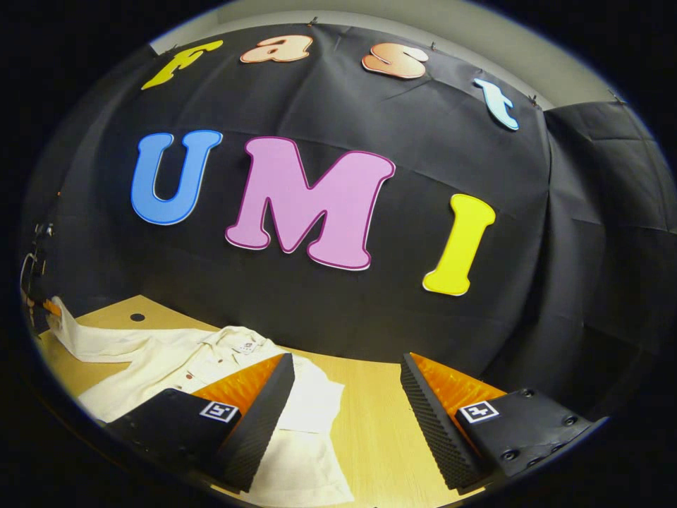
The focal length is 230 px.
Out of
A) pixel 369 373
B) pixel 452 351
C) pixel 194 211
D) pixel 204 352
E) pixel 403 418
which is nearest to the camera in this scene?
pixel 403 418

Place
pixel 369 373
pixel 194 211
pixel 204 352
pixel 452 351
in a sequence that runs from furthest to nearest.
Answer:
1. pixel 452 351
2. pixel 369 373
3. pixel 194 211
4. pixel 204 352

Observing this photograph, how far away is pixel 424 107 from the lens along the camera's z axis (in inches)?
18.26

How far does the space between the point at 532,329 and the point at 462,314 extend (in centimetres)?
31.7

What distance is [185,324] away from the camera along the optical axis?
1.774ft

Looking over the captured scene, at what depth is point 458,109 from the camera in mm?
468

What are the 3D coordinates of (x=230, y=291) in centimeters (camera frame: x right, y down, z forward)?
(-28.7, 11.2, 54.3)

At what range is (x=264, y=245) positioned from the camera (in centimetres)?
49.8

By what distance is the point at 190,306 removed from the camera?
0.572 m

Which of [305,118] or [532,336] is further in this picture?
[532,336]

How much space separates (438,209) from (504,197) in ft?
0.851

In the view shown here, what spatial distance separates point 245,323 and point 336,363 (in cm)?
29.0

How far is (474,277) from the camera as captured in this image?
0.557m

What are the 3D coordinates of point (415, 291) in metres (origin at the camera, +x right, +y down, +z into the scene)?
(0.200, 0.110, 0.550)

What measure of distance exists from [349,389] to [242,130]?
756mm

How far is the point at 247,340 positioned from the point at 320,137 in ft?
1.997

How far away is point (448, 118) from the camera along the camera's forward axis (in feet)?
1.547

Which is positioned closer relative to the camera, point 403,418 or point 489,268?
point 403,418

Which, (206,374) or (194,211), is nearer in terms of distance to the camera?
(206,374)

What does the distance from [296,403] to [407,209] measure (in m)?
0.533

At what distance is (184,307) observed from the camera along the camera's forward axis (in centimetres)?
57.7

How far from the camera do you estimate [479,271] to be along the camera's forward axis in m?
0.555

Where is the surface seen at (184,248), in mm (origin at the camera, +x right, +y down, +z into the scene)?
(-414, -21, 501)
